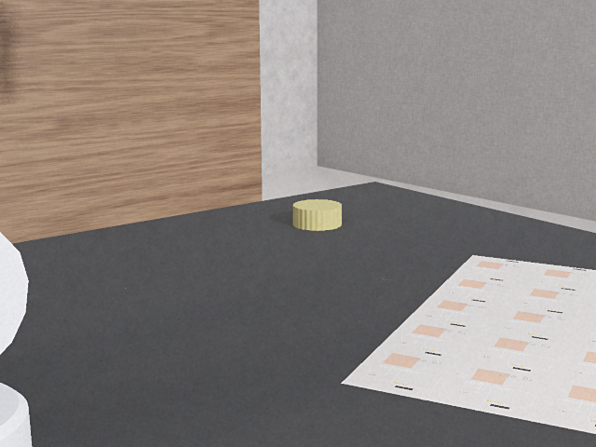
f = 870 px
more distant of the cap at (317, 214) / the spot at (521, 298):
The cap at (317, 214)
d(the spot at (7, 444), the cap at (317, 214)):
19.7in
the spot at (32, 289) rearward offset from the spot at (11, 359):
5.4in
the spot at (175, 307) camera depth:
25.6in
